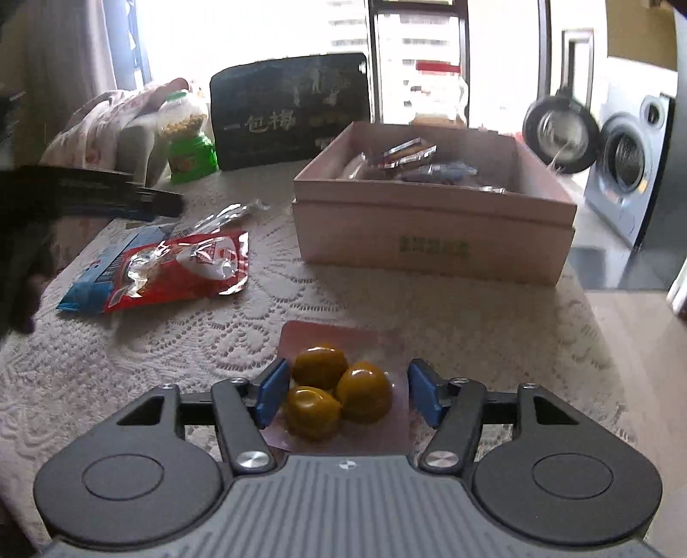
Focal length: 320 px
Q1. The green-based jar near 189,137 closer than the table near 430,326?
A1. No.

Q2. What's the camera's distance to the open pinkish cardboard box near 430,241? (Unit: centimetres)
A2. Estimated at 21 centimetres.

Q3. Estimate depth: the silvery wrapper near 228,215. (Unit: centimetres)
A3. The silvery wrapper near 228,215 sits about 32 centimetres away.

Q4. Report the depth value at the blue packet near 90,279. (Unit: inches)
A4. Close to 9 inches.

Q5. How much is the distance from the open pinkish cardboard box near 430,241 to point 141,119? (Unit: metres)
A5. About 0.56 metres.

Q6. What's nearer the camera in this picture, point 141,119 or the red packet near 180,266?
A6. Looks like the red packet near 180,266.

